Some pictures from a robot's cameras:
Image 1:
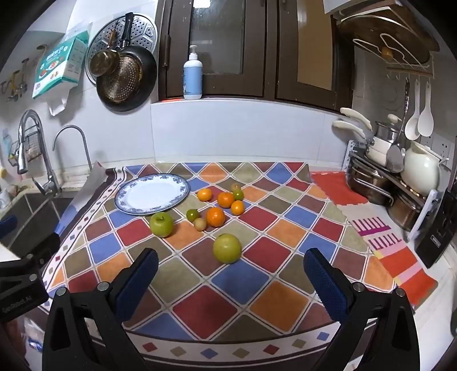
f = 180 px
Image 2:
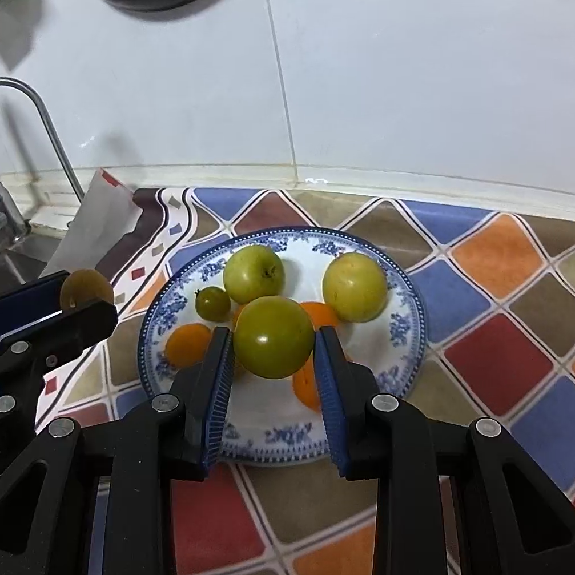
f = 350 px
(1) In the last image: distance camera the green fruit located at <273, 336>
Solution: 4.4 in
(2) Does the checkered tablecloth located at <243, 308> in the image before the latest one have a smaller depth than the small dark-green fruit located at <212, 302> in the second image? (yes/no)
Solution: yes
